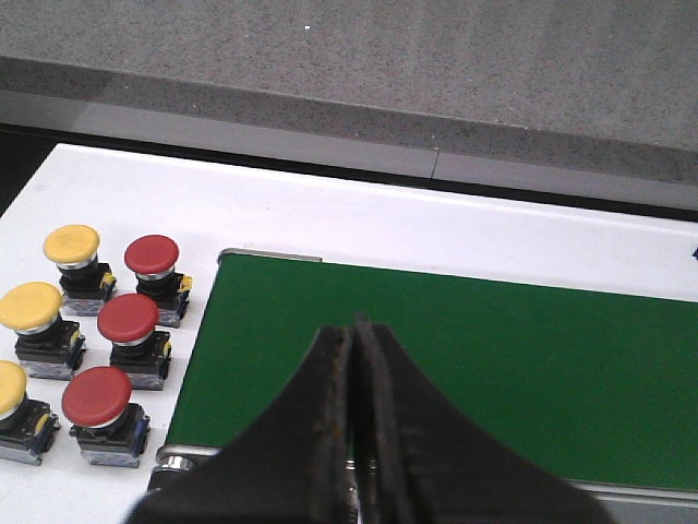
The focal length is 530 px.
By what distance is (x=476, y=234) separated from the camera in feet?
1.816

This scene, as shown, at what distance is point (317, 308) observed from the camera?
0.384 metres

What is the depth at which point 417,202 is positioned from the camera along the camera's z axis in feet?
1.905

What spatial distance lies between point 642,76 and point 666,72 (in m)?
0.041

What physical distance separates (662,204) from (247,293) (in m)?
0.477

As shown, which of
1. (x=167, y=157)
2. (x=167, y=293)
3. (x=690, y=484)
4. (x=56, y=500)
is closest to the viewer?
(x=690, y=484)

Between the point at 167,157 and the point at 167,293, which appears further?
the point at 167,157

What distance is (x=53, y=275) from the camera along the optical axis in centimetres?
46.4

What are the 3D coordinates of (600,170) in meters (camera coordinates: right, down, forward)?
(0.262, -0.070, 0.563)

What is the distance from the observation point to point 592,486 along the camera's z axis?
1.035ft

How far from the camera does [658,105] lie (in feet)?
1.918

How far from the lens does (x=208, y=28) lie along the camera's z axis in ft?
1.985

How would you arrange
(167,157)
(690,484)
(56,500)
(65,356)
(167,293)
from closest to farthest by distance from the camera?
(690,484) → (56,500) → (65,356) → (167,293) → (167,157)

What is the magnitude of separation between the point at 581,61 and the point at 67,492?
662mm

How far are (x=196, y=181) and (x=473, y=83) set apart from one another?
31.5 centimetres

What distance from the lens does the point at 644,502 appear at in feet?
1.069

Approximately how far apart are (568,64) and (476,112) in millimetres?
179

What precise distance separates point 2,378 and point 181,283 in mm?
137

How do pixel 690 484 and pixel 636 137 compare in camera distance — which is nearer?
pixel 690 484

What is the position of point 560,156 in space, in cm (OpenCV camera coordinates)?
(21.6, -8.3, 55.2)

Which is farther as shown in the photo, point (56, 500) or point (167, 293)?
point (167, 293)

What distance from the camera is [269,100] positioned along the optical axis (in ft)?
1.751

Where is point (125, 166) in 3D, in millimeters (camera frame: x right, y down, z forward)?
(-239, -76, 574)
